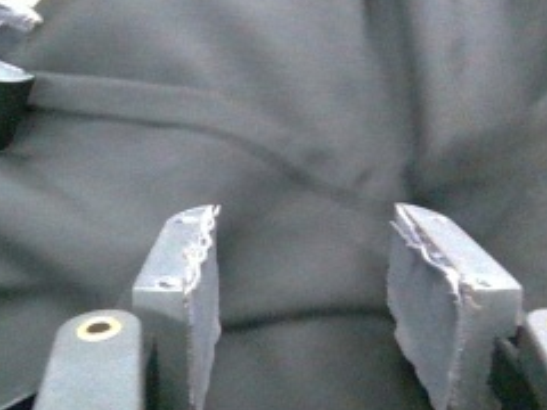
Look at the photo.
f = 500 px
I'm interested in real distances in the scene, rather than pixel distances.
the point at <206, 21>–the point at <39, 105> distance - 6 centimeters
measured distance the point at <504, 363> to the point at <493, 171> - 7 centimeters
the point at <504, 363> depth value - 7 centimeters
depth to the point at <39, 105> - 14 centimeters
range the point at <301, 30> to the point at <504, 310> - 12 centimeters
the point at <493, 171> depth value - 13 centimeters
